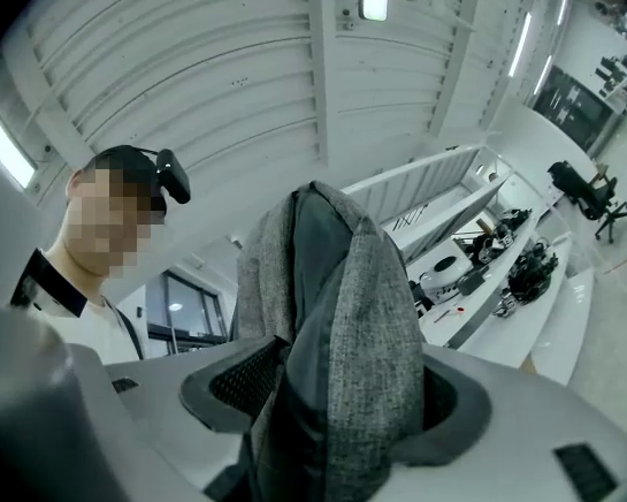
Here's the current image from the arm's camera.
The spot at column 255, row 378 farther than the spot at column 444, row 371 by? Roughly is fine.
Answer:
1 inch.
camera to the spot at column 442, row 363 distance pls
A: 10 inches
B: 1 inch
C: 5 inches
D: 2 inches
Answer:
D
How far off is the spot at column 377, row 390 from the spot at column 444, row 371? Roughly is fine.
Answer:
1 inch.
